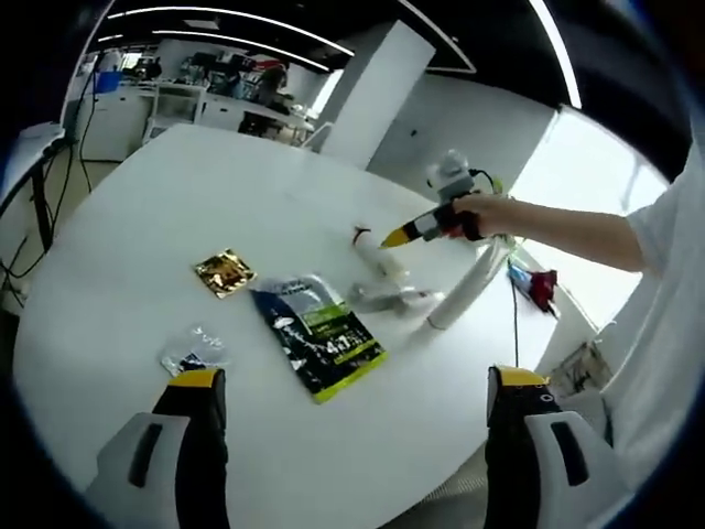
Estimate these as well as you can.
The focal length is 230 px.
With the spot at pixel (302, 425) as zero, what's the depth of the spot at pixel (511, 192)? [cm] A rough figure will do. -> The spot at pixel (511, 192) is more remote from the camera than the spot at pixel (302, 425) by 193 cm.
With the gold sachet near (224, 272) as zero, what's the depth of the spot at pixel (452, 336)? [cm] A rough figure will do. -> The spot at pixel (452, 336) is more remote from the camera than the gold sachet near (224, 272) by 12 cm.
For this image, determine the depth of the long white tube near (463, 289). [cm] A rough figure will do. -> The depth of the long white tube near (463, 289) is 28 cm.
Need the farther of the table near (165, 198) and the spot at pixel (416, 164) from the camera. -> Of the pair the table near (165, 198) and the spot at pixel (416, 164), the one farther out is the spot at pixel (416, 164).
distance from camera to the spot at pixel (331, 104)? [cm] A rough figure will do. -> The camera's distance to the spot at pixel (331, 104) comes out to 251 cm.
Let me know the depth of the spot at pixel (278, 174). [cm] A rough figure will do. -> The estimated depth of the spot at pixel (278, 174) from the camera is 59 cm.
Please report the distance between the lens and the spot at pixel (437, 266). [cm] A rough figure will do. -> The distance between the lens and the spot at pixel (437, 266) is 60 cm.
